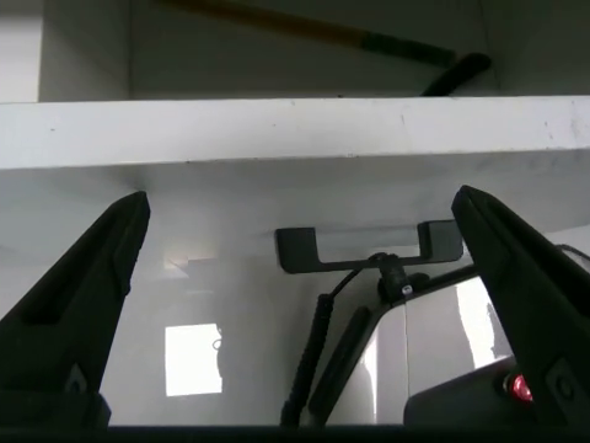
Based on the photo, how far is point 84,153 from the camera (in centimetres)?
10.3

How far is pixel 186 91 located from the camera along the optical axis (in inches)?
10.32

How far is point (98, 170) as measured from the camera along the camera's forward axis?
0.107m

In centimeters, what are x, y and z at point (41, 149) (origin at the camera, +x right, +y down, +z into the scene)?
(-6.7, -1.9, 10.1)

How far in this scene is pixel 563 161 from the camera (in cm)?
14.0

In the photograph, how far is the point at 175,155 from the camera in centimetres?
10.7

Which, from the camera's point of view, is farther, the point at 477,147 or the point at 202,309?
the point at 202,309

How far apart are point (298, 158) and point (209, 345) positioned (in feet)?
1.708

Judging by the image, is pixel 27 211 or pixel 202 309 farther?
pixel 202 309

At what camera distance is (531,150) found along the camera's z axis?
4.98 inches

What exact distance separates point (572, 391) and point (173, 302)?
22.10 inches

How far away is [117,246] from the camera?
0.100 metres

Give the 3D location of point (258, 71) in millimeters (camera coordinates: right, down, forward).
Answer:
(-27, -106, 284)

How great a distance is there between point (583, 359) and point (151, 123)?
0.368 ft

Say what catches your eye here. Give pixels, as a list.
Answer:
- wooden-handled utensil (289,22)
- drawer handle (368,244)

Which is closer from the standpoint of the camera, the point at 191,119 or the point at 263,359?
the point at 191,119

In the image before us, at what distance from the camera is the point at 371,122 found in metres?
0.119
